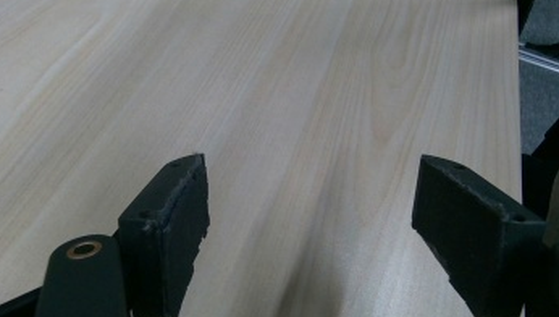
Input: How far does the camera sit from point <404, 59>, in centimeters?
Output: 19.8 centimeters
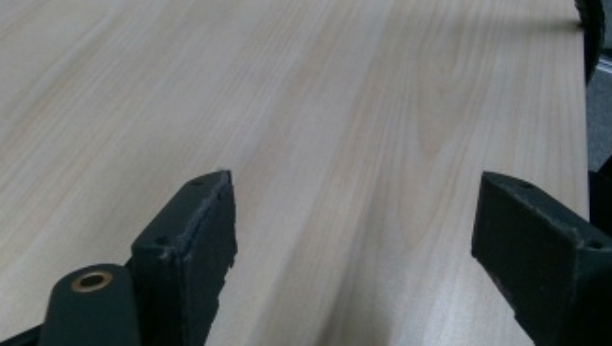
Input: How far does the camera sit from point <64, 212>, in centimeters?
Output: 14.1 centimeters
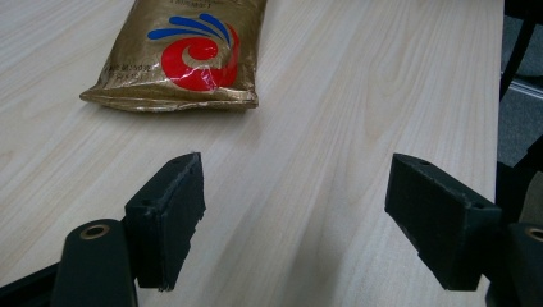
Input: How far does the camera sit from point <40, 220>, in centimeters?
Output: 12.6 centimeters
